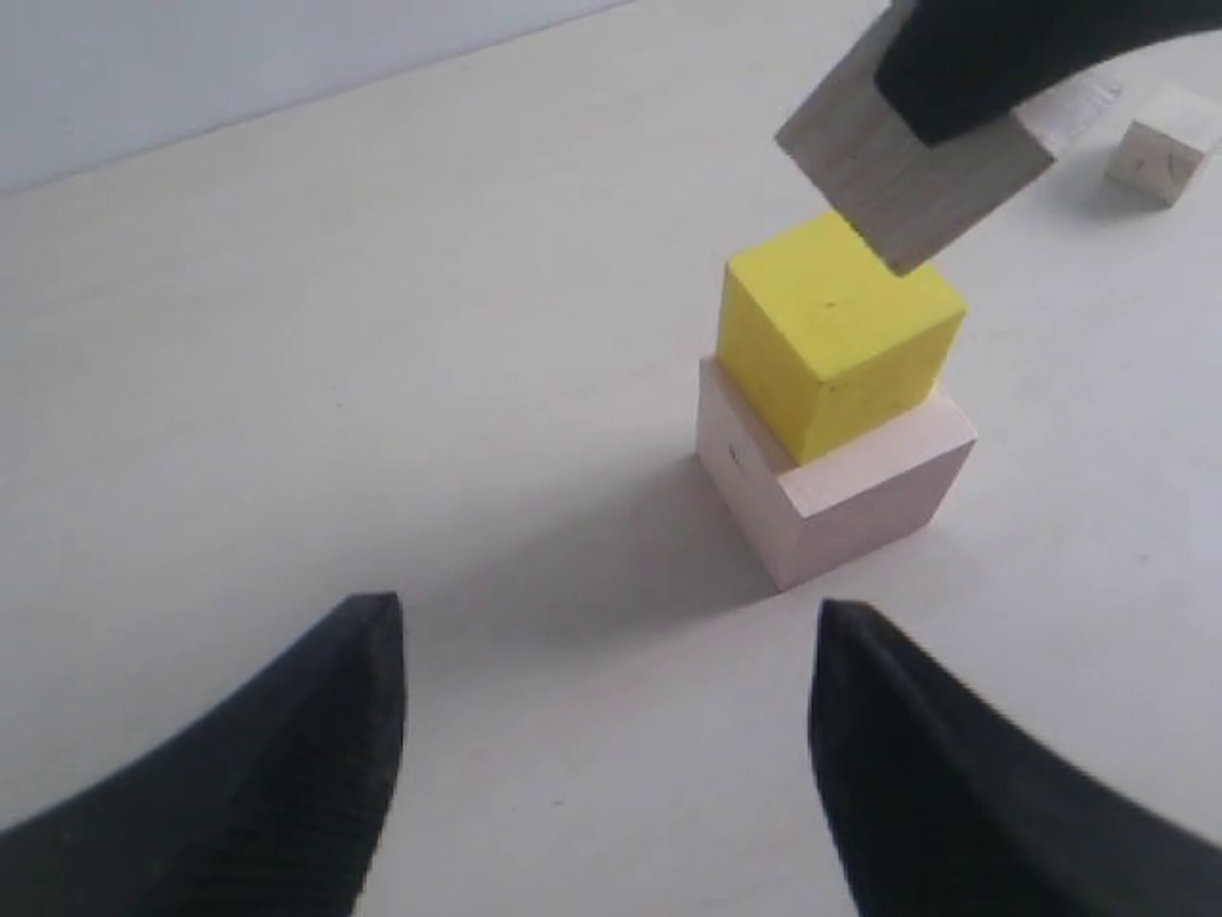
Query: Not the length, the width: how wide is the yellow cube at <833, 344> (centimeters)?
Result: 8.4cm
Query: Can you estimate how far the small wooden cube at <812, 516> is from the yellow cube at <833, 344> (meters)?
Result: 0.072m
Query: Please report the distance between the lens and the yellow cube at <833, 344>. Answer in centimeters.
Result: 31.6cm
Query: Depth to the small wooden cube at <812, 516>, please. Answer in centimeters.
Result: 35.3cm
